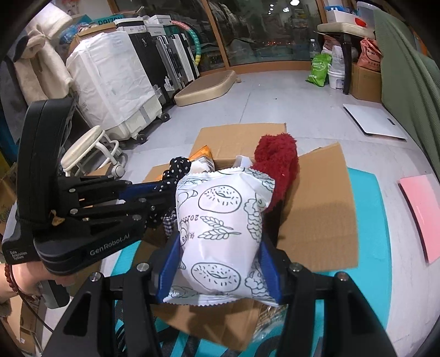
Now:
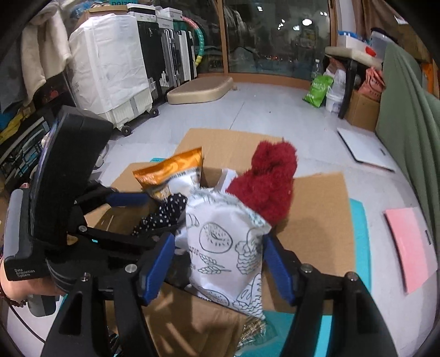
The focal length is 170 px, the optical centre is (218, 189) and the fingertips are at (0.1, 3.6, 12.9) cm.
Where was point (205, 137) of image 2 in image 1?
[216, 133]
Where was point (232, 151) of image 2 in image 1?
[243, 142]
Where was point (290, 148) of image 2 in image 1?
[287, 136]
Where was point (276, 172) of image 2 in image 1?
[272, 157]
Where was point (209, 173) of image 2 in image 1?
[223, 164]
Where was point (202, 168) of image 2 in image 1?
[215, 161]
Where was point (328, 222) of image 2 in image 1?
[331, 194]
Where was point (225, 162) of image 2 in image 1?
[236, 152]
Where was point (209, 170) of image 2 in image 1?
[223, 162]
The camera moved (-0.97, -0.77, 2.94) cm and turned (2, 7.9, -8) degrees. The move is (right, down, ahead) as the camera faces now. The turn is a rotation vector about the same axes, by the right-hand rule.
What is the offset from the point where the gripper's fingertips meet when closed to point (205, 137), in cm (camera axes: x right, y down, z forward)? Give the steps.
Match in image 1: (216, 133)
Lens distortion: small
Corrected for the turn = (216, 133) rotated by (-2, -7.9, 8) degrees = (200, 138)
Shift in x = 200 - 205 = -5 px, too small to triangulate
Depth: about 26.7 cm
Right of the camera: about -2.1 cm
Down from the camera: about -8.6 cm
From the fingertips = (right, down, depth) - fingertips = (-2.1, -8.6, 26.7) - (0.1, 3.6, 12.9) = (-2.2, -12.2, 13.8) cm
Would the fingertips close on that exact spot? no
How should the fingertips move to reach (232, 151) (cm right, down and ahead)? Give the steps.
Match in image 1: (243, 142)
Lens distortion: small
Corrected for the turn = (243, 142) rotated by (-2, -7.9, 8) degrees = (225, 151)
Shift in x = 225 - 232 = -7 px, too small to triangulate
Depth: about 24.0 cm
Right of the camera: about 2.1 cm
Down from the camera: about -5.5 cm
From the fingertips = (right, down, depth) - fingertips = (2.1, -5.5, 24.0) - (0.1, 3.6, 12.9) = (2.0, -9.1, 11.1) cm
Would the fingertips close on that exact spot? no
